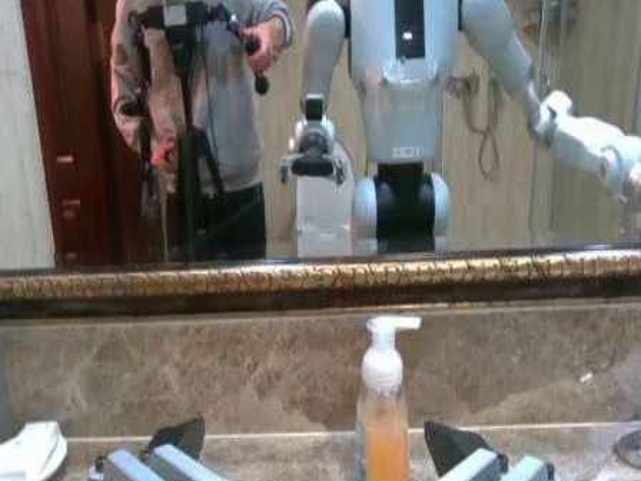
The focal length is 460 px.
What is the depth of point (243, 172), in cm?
126.5
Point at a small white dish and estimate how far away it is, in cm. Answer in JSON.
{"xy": [23, 463], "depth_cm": 44.4}
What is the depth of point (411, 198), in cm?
99.7
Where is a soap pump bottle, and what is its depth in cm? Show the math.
Pixel: (382, 444)
Opposite edges: (358, 398), (406, 402)
Size in the image = √((406 − 358)² + (402 − 398)²) = 48 px
Actual size ≈ 4.0 cm
Distance from the camera = focal length × actual size / size in the image = 460 × 4.0 / 48 = 38.3 cm
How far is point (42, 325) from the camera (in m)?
0.49
